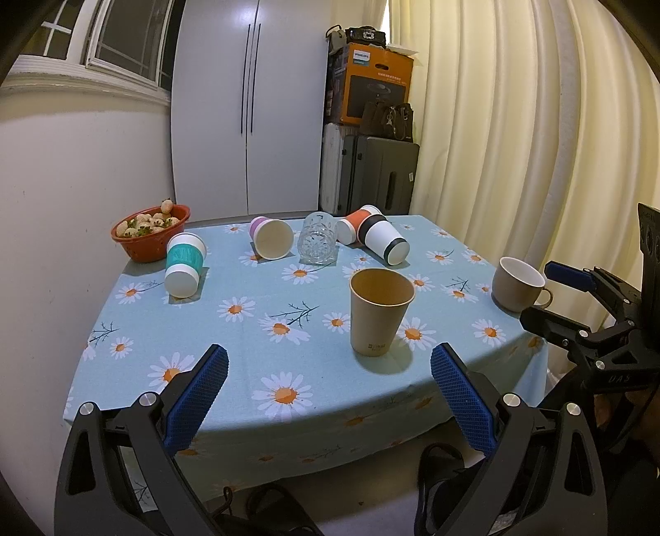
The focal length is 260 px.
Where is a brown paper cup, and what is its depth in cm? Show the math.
Position in the image: (381, 295)
Edges: (381, 268), (383, 354)
Apparent size = √((383 - 381)² + (354 - 268)²) = 86 px
Actual size ≈ 10.1 cm
Depth = focal length × actual size / apparent size = 260 × 10.1 / 86 = 30.5 cm
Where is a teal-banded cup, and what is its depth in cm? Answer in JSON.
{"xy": [186, 250], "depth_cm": 35.2}
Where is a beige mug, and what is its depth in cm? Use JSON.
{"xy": [519, 283], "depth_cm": 33.5}
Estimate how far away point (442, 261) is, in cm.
51.3
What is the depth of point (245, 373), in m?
0.255
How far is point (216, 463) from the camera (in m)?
0.230
